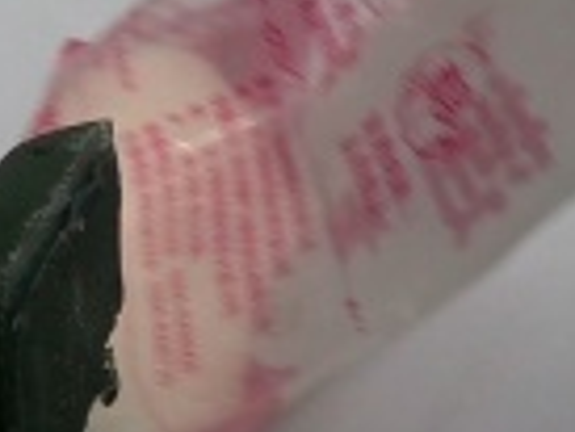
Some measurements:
Depth comparison of the spot at pixel (x=522, y=48) and the spot at pixel (x=442, y=366): the farther is the spot at pixel (x=442, y=366).
From the camera's viewpoint, the farther of the spot at pixel (x=2, y=220) and the spot at pixel (x=325, y=346) is the spot at pixel (x=325, y=346).
In this image, the depth of the spot at pixel (x=526, y=195) is roughly 13.8 cm.
Measured in 3D, the distance from the spot at pixel (x=2, y=220) to the spot at pixel (x=547, y=236) is 19.2 cm.
Comparing how far the spot at pixel (x=522, y=169) and the spot at pixel (x=547, y=236) are from the camera, the farther is the spot at pixel (x=547, y=236).
